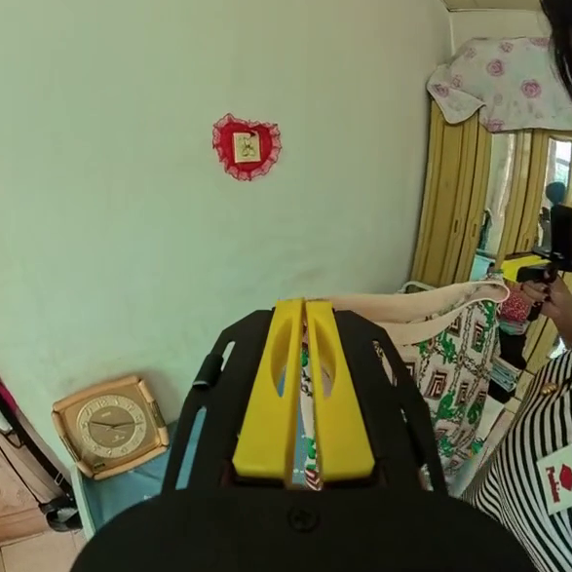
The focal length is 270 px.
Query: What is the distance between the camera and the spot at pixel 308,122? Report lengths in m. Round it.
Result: Its depth is about 1.25 m.
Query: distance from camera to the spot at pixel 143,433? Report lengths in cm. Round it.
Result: The spot at pixel 143,433 sits about 104 cm away.
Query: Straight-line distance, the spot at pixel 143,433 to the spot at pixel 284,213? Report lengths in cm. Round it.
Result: Just about 125 cm.
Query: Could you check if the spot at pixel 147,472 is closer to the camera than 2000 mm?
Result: yes
